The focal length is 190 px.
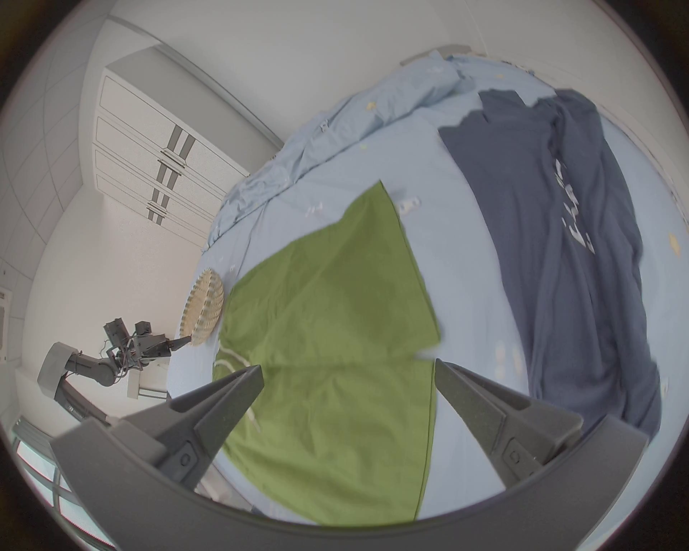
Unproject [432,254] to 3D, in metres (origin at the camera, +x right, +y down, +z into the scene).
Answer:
(0.113, -0.027, 0.220)

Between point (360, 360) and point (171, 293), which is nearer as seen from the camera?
point (360, 360)

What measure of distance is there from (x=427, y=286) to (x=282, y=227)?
415mm

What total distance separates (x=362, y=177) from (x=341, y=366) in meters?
0.363

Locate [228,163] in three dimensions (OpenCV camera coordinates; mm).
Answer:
(-806, -790, 1056)

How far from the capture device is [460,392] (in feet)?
0.211

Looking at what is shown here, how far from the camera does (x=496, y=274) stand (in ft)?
0.545

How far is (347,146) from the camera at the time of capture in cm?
48.3

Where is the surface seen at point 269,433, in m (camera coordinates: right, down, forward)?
(-0.105, 0.223, 0.203)

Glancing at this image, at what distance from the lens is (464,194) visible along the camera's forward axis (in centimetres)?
22.3

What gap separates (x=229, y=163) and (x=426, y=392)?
1.546 meters

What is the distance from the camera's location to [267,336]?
0.267 m

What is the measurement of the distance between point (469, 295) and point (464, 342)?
1.99 inches

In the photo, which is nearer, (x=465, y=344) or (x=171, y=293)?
(x=465, y=344)

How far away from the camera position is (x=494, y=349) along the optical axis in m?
0.142

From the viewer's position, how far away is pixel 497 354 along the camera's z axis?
0.138 m

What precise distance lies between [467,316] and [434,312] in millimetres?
37

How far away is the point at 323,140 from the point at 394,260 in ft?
1.649

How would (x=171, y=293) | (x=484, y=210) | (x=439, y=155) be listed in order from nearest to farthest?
(x=484, y=210), (x=439, y=155), (x=171, y=293)

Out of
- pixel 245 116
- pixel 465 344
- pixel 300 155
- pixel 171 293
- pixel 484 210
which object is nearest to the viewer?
pixel 465 344

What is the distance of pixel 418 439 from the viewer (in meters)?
0.141

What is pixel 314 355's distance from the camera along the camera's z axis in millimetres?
238

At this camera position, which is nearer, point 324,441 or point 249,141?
point 324,441
